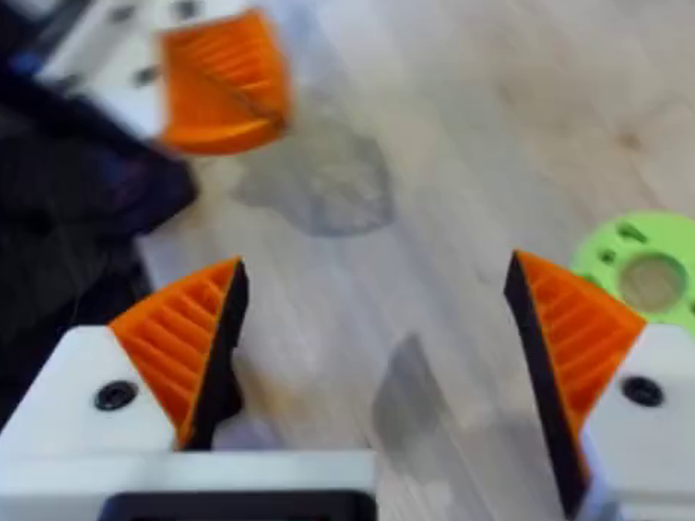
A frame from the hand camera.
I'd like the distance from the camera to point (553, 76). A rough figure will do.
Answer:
38 cm
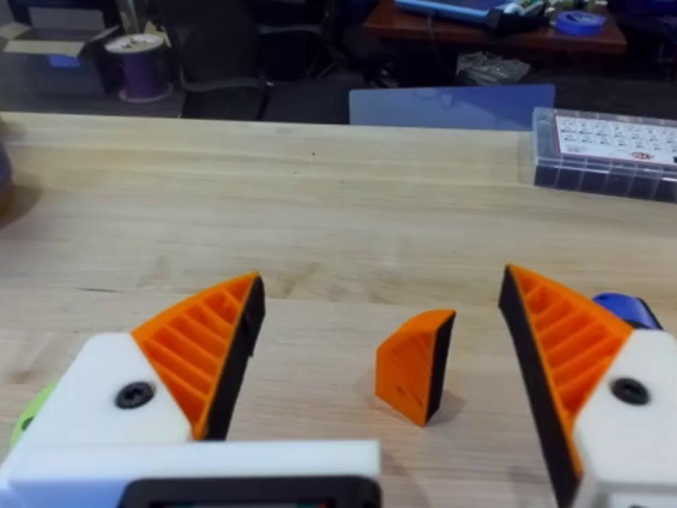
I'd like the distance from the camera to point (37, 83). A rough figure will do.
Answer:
288 cm
